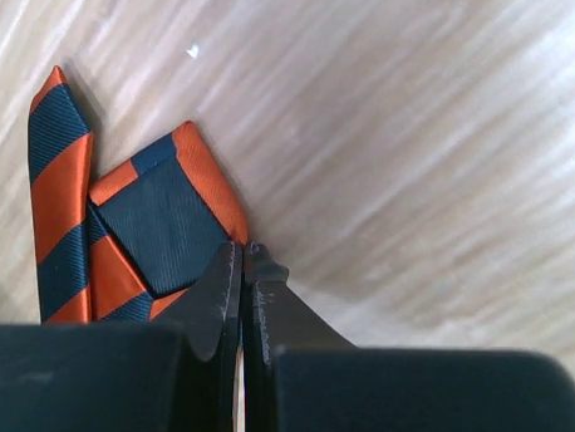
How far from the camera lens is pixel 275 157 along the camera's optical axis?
141mm

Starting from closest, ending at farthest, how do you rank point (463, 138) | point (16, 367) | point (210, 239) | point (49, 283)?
point (16, 367) → point (463, 138) → point (210, 239) → point (49, 283)

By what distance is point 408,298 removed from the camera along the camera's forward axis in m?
0.140

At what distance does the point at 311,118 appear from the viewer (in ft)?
0.440

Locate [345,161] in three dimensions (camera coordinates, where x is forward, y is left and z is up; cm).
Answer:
(13.4, -1.6, 1.5)

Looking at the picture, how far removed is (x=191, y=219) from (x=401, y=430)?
0.405ft

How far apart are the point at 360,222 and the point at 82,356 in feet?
0.363

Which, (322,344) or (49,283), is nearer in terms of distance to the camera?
(322,344)

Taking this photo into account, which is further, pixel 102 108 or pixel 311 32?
pixel 102 108

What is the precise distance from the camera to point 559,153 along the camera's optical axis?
11.7cm

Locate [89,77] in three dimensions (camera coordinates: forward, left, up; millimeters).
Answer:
(155, 65, 45)

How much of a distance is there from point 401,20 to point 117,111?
3.58 inches

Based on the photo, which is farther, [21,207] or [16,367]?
[21,207]

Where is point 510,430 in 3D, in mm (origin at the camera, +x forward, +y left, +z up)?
(32, -14, -13)

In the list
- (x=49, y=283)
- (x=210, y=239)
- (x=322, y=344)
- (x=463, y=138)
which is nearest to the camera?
(x=322, y=344)

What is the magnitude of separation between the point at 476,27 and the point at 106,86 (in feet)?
0.359

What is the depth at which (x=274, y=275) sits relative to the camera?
0.114m

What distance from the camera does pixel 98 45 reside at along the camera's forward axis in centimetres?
15.0

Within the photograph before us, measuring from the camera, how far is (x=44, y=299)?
17.4cm

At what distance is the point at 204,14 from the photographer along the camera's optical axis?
135 millimetres

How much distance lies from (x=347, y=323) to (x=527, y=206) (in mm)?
59

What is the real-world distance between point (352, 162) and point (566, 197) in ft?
0.168

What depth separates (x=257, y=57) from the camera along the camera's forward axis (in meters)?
0.134
